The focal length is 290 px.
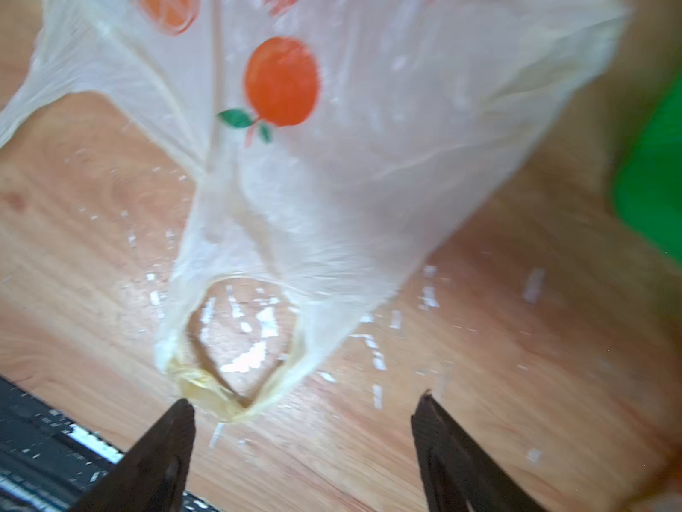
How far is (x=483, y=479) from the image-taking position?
67 mm

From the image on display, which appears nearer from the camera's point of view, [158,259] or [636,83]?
[158,259]

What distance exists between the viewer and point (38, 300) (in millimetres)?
197

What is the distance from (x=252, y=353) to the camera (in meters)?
0.229

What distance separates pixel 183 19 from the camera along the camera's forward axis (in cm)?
20.0

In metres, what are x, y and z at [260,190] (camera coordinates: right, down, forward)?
(-0.064, -0.049, 0.220)

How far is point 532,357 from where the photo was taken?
271 millimetres

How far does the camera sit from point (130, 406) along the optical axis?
215 millimetres

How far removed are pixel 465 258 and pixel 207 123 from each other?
232 millimetres

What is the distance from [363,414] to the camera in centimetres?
24.9

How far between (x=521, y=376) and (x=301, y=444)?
0.642 ft

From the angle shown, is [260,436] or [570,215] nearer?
[260,436]

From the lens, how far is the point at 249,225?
22.0 cm

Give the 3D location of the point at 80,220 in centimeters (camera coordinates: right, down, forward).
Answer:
(-20.2, -2.5, 19.8)

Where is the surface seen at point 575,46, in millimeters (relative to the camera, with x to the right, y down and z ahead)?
(188, -158, 255)

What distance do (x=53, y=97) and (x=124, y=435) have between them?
252 millimetres

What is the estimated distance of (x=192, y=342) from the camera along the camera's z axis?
220 mm

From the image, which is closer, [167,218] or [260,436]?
[167,218]

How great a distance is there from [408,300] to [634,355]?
208 millimetres

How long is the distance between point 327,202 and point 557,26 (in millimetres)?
228

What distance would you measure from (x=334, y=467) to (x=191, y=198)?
239 mm
